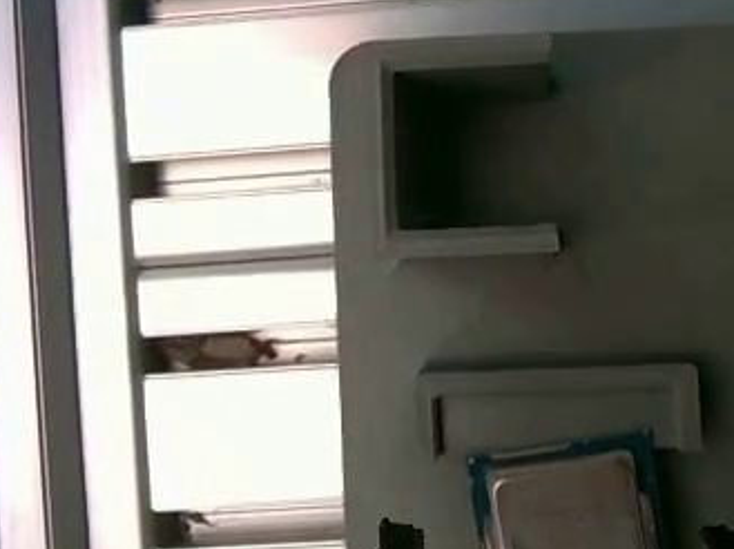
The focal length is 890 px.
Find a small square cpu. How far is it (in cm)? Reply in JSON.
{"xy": [570, 516], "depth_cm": 17.3}
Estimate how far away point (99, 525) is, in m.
0.200
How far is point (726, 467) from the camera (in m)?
0.188
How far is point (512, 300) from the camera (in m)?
0.190
